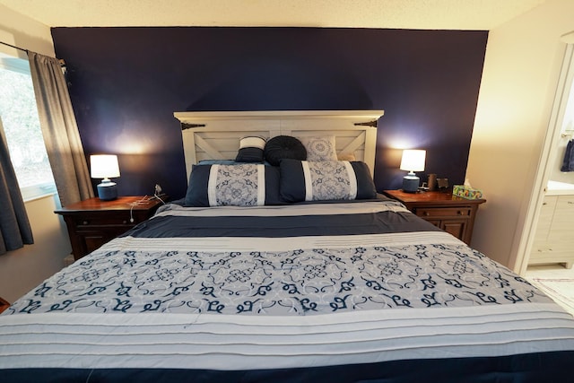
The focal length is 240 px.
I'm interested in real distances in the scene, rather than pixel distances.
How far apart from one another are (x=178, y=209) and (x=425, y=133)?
8.46 feet

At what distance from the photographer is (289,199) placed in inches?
73.8

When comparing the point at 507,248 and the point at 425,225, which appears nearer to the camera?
the point at 425,225

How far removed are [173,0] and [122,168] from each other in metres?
1.65

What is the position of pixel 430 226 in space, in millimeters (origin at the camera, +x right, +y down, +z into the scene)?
(878, 215, 1464)

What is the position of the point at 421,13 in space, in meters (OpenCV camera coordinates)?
(1.17, -1.54, 2.07)

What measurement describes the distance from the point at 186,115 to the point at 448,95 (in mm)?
2713

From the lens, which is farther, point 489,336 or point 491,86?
point 491,86

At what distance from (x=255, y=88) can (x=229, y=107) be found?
323 millimetres

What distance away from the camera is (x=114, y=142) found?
2.45 metres

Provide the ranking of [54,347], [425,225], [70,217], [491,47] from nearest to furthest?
[54,347]
[425,225]
[70,217]
[491,47]

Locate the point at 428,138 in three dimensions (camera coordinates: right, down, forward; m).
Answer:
(1.55, -0.58, 2.61)

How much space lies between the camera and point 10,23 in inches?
74.1

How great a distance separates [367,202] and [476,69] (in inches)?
78.5

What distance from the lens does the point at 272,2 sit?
188 cm

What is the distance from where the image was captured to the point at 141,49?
89.7 inches

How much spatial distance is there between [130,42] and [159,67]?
328 millimetres

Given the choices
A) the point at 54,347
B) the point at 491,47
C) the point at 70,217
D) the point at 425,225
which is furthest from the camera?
the point at 491,47

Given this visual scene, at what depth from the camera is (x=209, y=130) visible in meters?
2.39

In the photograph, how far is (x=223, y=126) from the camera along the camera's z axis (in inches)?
93.5

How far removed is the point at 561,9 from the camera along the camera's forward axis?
1780 millimetres

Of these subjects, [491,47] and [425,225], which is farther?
[491,47]

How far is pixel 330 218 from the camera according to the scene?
158 cm
